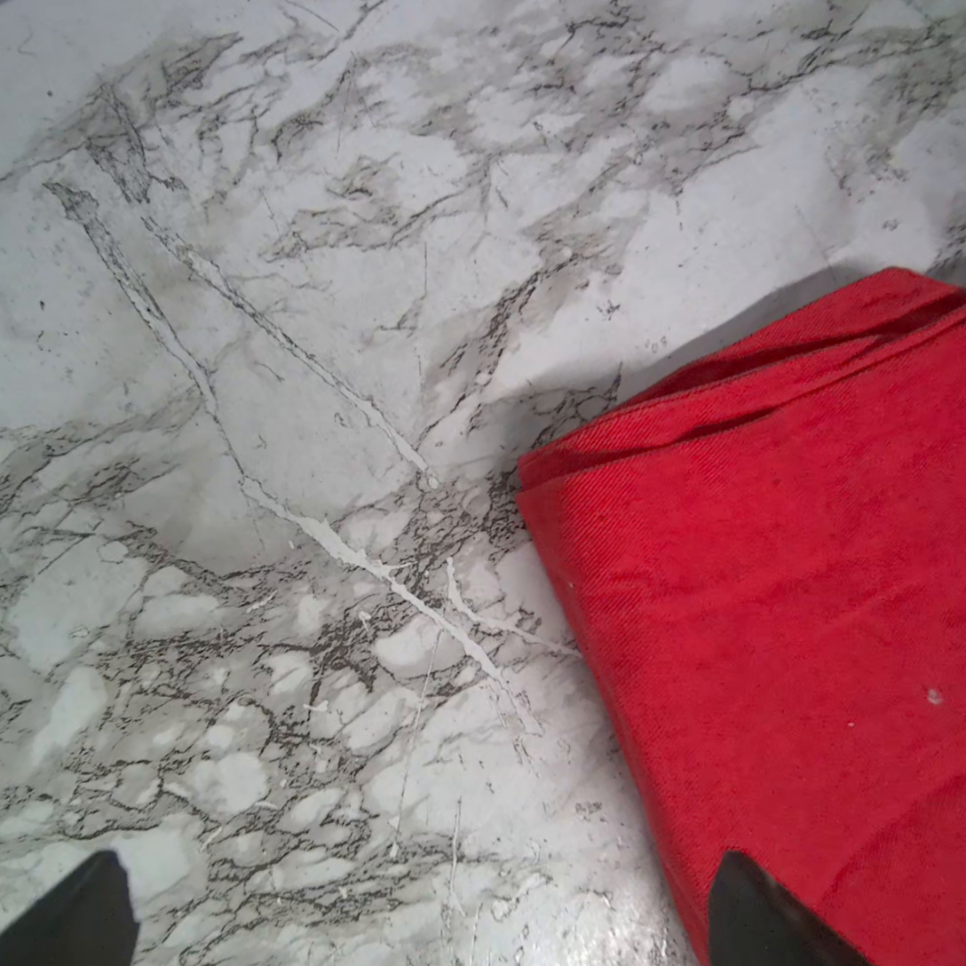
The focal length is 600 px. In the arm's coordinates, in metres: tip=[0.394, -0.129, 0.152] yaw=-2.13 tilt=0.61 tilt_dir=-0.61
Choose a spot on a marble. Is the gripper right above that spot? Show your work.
Marble: at (52, 383)
Where the gripper would land: (392, 731)
Offset right in the image ≈ -0.142 m
Offset up in the image ≈ 0.132 m
Image right, in the arm's axes = (cos(yaw), sin(yaw)) = (cos(-2.13), sin(-2.13)) = (-0.531, -0.848)
Image up, in the arm's axes = (-sin(yaw), cos(yaw)) = (0.848, -0.531)
Move = offset right × image right + offset up × image up = -0.142 × (-0.531, -0.848) + 0.132 × (0.848, -0.531) = (0.187, 0.050) m
Target = tip + move = (0.394, -0.129) + (0.187, 0.050) = (0.581, -0.079) m
Length of the move = √(0.187² + 0.050²) = 0.194 m
Lined up (within 0.02 m)? 0.194 ≥ 0.02, so no
